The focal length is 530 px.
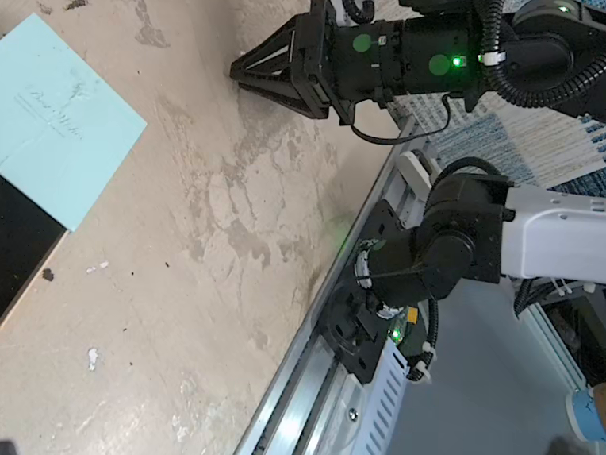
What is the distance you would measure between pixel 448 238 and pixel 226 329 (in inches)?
7.40

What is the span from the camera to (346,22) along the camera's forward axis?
1.611 ft

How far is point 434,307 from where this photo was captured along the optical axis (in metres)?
0.558

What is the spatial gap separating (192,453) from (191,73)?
26.6cm

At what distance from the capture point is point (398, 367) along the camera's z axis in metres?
0.519

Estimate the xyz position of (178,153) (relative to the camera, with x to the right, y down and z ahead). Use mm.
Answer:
(-94, -54, 395)

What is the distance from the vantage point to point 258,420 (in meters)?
0.381

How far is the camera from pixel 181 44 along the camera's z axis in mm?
432

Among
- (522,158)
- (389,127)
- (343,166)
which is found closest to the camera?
(343,166)

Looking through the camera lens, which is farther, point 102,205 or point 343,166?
point 343,166

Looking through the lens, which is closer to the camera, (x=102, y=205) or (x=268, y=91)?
(x=102, y=205)

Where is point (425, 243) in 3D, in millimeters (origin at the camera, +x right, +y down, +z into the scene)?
(101, 9, 453)

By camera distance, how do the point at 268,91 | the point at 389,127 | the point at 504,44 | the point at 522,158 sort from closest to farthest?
the point at 504,44
the point at 268,91
the point at 389,127
the point at 522,158

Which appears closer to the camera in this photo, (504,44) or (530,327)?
(504,44)

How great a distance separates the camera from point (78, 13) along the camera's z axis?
1.188ft

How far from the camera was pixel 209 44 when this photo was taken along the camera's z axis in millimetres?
461

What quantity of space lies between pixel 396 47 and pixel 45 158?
0.261 m

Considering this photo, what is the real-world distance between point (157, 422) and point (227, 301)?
9.2 cm

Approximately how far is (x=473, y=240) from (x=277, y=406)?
192mm

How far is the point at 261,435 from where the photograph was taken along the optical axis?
379 millimetres

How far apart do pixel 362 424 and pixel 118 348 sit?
0.736 feet

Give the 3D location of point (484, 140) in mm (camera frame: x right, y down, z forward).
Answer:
(250, -117, 738)

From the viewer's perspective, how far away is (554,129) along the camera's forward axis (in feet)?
2.272
